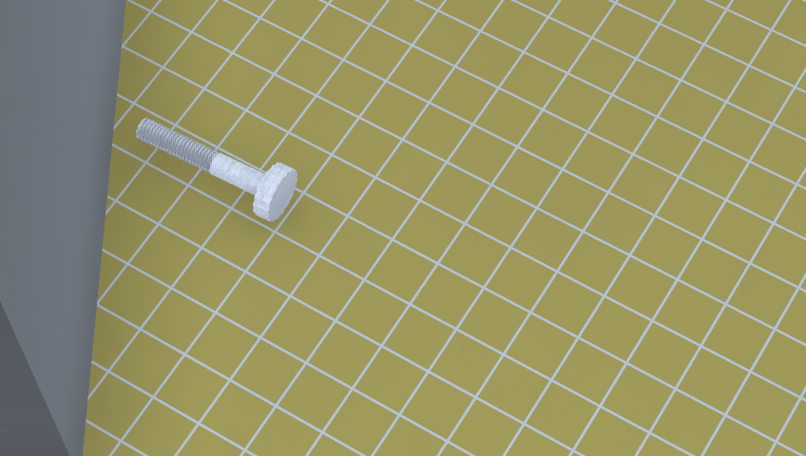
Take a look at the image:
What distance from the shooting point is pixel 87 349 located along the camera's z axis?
0.600 m

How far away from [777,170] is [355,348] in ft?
0.512

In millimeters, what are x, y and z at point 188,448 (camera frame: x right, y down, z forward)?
(-67, 69, 591)

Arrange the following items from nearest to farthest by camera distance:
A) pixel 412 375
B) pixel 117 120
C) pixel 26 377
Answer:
1. pixel 26 377
2. pixel 412 375
3. pixel 117 120

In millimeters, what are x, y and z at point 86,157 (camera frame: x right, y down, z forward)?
(-101, -22, 598)

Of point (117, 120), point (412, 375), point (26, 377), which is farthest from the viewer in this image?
point (117, 120)

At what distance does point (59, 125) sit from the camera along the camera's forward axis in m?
0.557

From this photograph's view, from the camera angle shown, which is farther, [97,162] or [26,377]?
[97,162]

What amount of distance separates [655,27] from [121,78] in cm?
18.9

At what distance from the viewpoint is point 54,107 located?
550mm

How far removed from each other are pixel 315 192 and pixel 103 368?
0.093 m

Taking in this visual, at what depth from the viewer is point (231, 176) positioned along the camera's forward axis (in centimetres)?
62.5

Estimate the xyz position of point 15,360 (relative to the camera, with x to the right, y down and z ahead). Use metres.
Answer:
(-0.105, 0.036, 0.511)

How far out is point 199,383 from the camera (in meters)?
0.602

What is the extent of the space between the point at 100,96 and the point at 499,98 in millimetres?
137

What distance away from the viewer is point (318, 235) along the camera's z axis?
0.627 m

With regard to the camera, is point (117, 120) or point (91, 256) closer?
point (91, 256)

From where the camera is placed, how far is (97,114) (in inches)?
24.36

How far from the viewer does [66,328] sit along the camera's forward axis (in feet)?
1.854

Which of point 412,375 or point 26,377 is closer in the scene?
point 26,377

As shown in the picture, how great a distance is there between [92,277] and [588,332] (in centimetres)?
16.1

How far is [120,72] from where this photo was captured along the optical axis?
66.1 centimetres

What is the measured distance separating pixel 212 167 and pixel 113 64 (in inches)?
2.22
